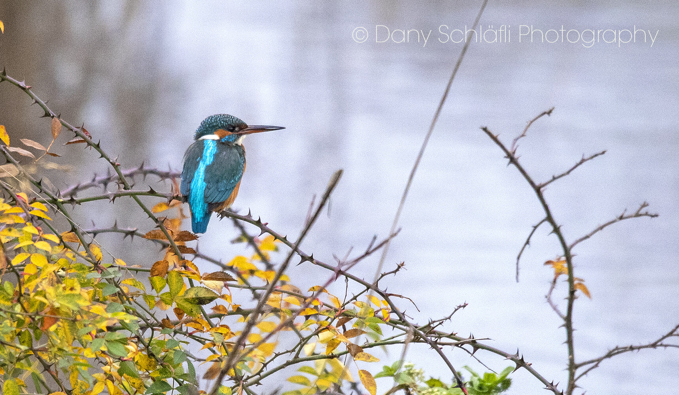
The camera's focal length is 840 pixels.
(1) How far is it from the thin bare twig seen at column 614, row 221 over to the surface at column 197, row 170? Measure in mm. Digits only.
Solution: 448
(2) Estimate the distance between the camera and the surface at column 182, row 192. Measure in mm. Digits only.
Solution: 884
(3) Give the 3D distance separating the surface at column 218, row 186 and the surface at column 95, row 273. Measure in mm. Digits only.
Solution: 267
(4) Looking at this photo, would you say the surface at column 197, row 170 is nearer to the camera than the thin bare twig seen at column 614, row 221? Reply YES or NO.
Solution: NO
